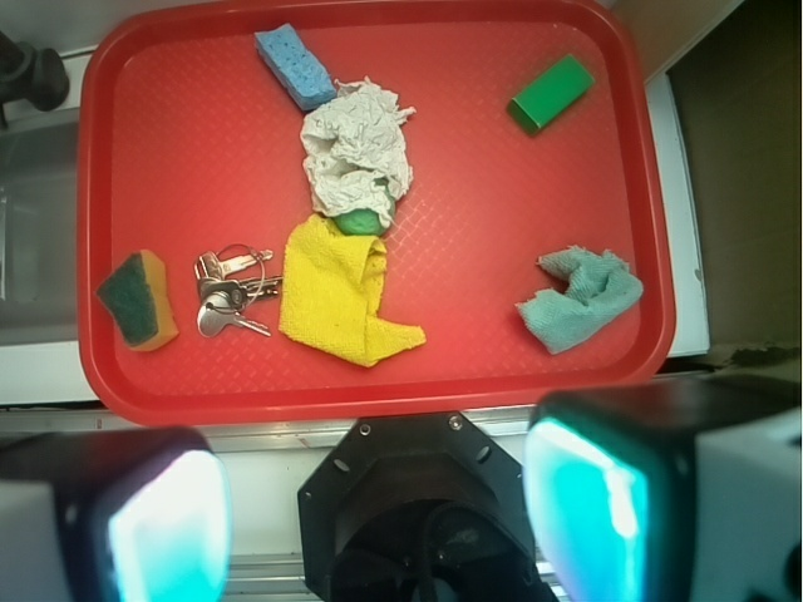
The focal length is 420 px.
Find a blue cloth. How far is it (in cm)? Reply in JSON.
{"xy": [581, 296], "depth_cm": 26.3}
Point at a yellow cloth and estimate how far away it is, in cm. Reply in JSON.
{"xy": [339, 294], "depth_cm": 27.5}
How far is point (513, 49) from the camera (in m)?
0.30
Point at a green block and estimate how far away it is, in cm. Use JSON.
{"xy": [551, 92], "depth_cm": 29.2}
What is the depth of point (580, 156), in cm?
30.0
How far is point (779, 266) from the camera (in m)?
0.24
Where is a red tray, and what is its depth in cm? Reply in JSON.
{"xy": [101, 364], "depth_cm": 26.9}
